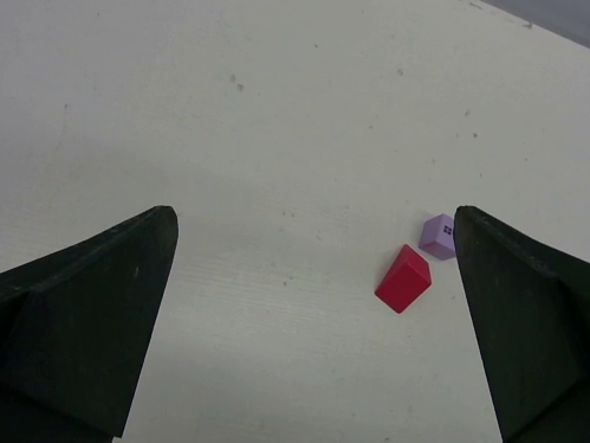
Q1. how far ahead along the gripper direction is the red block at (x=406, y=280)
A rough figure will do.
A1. Approx. 0.11 m.

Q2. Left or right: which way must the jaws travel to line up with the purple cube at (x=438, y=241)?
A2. Right.

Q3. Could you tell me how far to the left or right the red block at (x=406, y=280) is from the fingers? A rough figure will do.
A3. Right: 0.07 m.

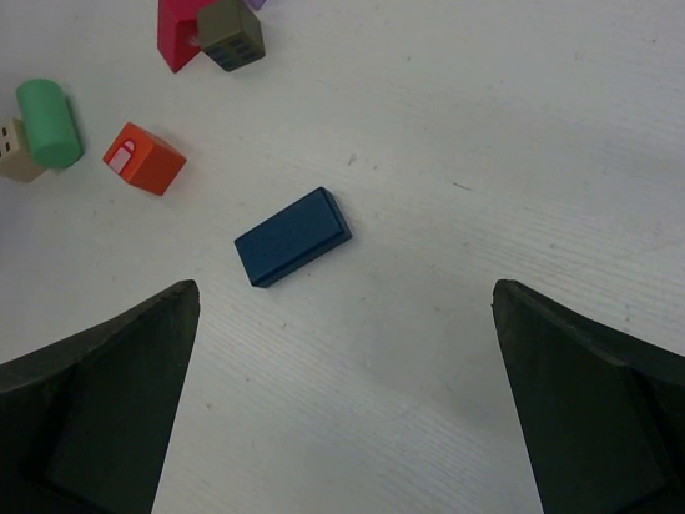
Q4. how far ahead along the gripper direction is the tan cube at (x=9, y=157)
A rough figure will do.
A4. Approx. 0.16 m.

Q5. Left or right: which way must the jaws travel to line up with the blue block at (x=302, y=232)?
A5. Left.

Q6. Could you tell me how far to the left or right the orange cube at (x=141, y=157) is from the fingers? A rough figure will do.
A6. Left: 0.12 m.

